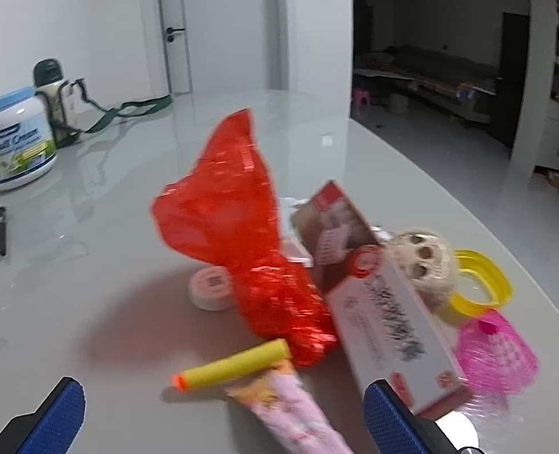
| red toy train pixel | No red toy train visible. |
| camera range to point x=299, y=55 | 203.4 cm. |
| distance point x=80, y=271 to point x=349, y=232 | 23.4 cm. |
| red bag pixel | x=241, y=244 |
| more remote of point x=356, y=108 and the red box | Point x=356, y=108. |
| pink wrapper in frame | Yes. |
